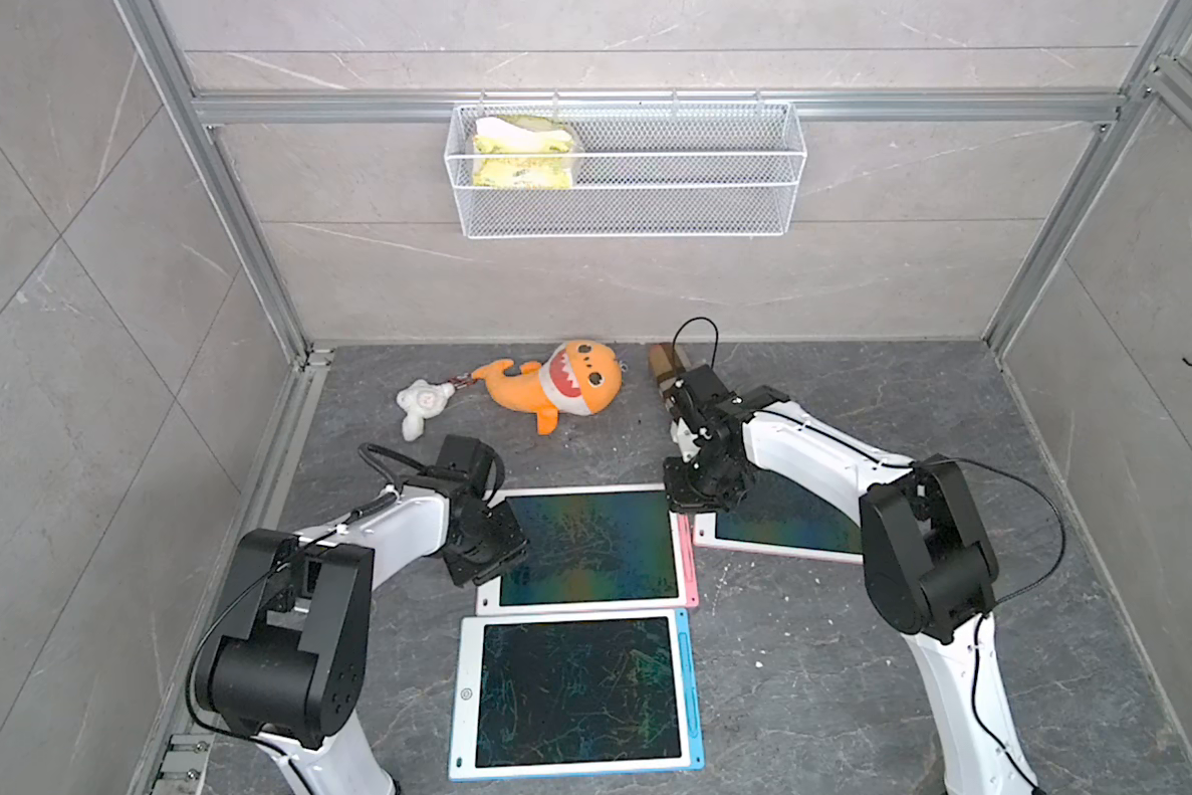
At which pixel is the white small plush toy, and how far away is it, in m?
(420, 402), 1.100 m
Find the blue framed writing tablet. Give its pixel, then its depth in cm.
(544, 694), 86.0 cm
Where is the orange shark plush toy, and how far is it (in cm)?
(576, 377), 107.1 cm
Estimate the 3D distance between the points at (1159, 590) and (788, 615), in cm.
46.9
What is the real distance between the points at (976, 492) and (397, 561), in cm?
82.6
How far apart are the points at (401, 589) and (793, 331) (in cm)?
75.1
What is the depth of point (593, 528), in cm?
100.4
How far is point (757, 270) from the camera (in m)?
1.155
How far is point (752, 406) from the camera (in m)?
0.766
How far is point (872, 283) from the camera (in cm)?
117.4
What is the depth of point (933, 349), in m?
1.228
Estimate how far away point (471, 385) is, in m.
1.168
